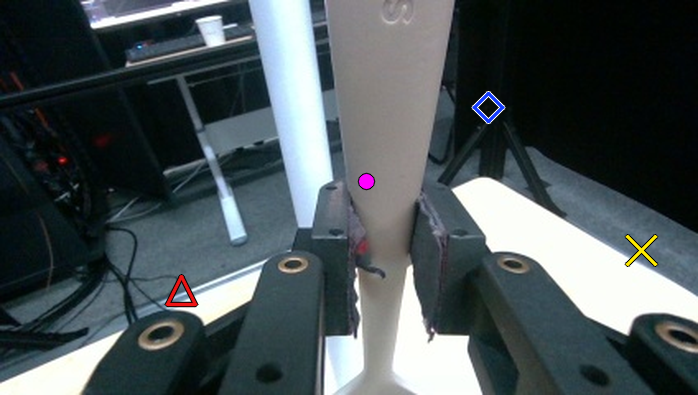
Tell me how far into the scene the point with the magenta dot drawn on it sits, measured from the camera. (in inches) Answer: 3.4 inches
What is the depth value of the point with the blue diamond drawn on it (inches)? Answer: 56.7 inches
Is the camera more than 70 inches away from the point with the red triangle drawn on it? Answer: no
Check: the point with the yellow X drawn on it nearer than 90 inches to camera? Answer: yes
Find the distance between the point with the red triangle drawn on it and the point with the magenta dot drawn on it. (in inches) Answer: 54.3 inches
